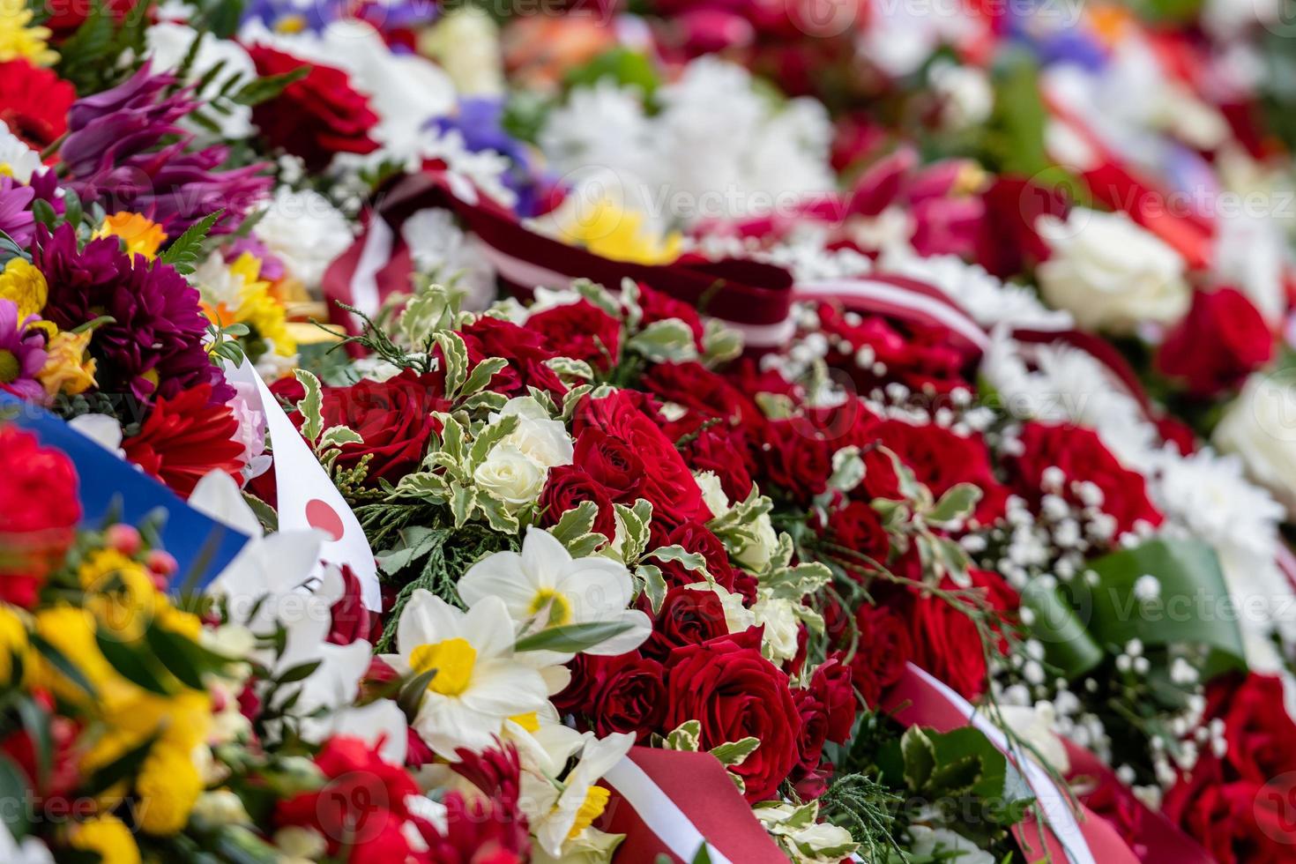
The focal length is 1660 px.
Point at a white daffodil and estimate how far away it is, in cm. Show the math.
Position in the image: (559, 591)
Opposite edges: (473, 565), (651, 621)
Size in pixels = √((651 - 473)² + (621 - 565)²) = 187 px
Physical size ≈ 7.3 cm
Distance from the camera = focal length · physical size / size in pixels = 1660 · 7.3 / 187 = 64.8 cm
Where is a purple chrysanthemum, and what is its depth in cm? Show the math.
Position in the image: (152, 165)
Opposite edges: (69, 113), (250, 206)
Size in pixels = √((250 - 69)² + (206 - 113)²) = 203 px
Physical size ≈ 9.9 cm
Distance from the camera = focal length · physical size / size in pixels = 1660 · 9.9 / 203 = 81.0 cm
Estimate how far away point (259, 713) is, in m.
0.583
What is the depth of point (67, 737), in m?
0.526
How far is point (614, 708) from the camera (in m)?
0.666
